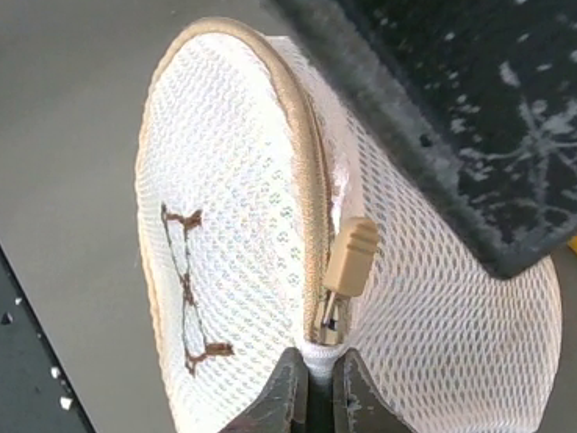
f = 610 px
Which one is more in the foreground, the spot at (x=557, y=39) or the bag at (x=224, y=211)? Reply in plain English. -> That's the spot at (x=557, y=39).
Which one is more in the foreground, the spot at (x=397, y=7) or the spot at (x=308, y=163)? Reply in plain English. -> That's the spot at (x=397, y=7).
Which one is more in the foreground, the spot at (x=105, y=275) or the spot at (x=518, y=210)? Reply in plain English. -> That's the spot at (x=518, y=210).
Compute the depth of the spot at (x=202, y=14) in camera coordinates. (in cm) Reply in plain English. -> Maybe 35.7 cm.
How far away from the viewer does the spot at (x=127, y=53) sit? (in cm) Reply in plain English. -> Roughly 36.1 cm.
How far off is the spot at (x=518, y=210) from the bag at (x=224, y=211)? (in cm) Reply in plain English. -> About 11.6 cm apart.
